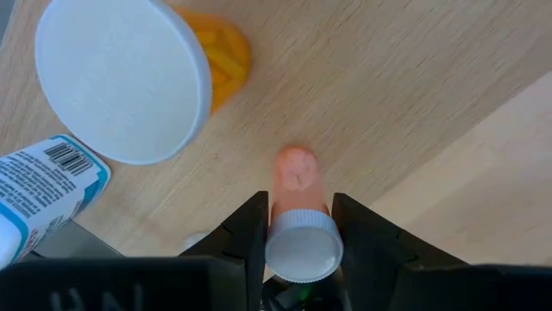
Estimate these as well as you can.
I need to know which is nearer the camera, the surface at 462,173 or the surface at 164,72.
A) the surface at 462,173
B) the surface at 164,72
B)

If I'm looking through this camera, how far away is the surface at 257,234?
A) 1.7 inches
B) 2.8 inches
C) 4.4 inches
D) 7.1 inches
B)

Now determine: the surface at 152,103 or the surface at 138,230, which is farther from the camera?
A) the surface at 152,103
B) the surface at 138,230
B)

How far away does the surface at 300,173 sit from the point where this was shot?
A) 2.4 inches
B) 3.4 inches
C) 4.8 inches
C)

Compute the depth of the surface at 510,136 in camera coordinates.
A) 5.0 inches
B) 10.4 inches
B)

